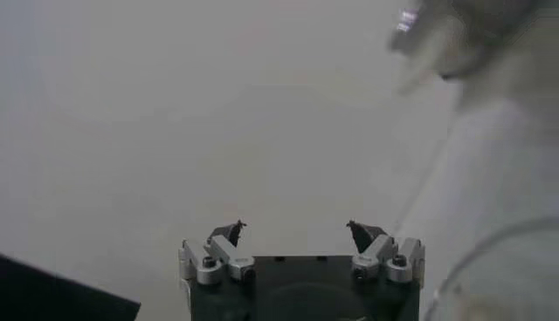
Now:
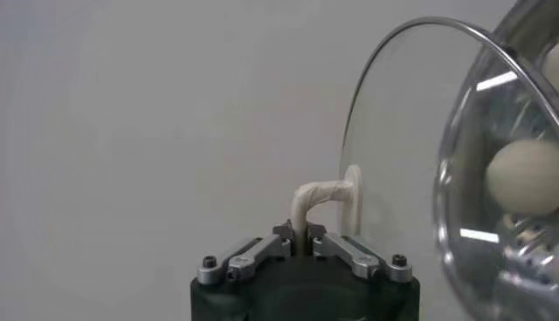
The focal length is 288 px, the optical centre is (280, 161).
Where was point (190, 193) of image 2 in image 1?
[198, 31]
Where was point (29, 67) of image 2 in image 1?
out of view
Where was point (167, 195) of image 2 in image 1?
[178, 29]
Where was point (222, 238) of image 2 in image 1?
[217, 75]
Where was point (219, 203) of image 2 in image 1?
[221, 44]
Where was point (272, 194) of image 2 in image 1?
[268, 46]
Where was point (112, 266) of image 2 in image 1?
[121, 79]
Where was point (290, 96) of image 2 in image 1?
out of view
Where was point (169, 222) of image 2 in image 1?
[175, 52]
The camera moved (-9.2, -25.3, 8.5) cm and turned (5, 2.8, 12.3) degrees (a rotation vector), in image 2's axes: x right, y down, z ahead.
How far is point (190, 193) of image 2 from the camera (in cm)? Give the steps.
Same point in image 1: (198, 31)
Lens distortion: small
With the camera's turn undone = (198, 31) rotated by (-5, -2.8, -12.3) degrees = (163, 79)
Disparity in y = 79 - 193 = -114 px
Pixels from centre = 79 - 161 = -82 px
Depth = (focal length * move down - pixels from centre * move ahead) / disparity = (288 * (-25.3) - (-82) * 8.5) / (-114) = (-7286.4 - (-697)) / (-114) = -6589.4 / (-114) = 57.8 cm
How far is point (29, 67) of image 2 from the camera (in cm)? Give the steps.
Same point in image 1: out of view, so can't triangulate
Depth by eye ~ 57.5 cm
